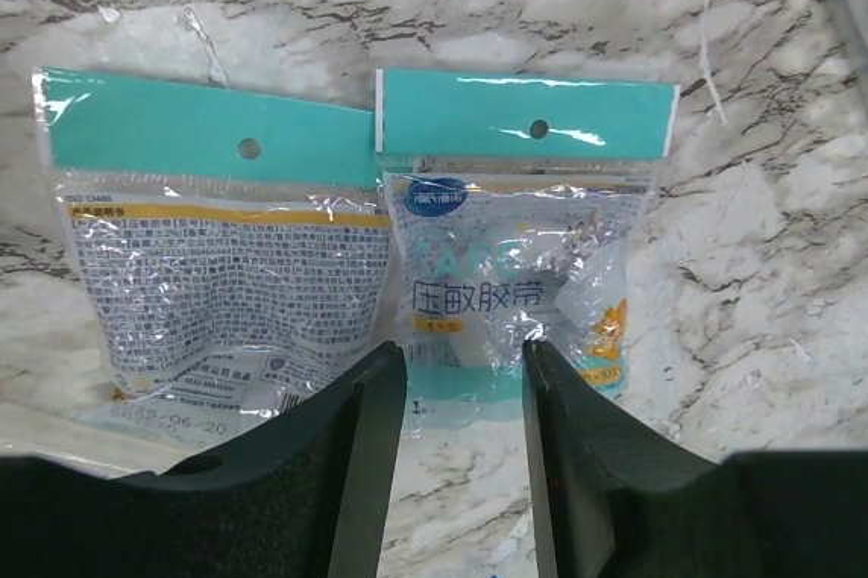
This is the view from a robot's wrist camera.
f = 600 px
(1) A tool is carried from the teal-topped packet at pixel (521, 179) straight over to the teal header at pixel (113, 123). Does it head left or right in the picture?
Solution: left
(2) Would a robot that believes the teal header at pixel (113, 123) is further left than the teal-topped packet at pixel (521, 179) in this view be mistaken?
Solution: no
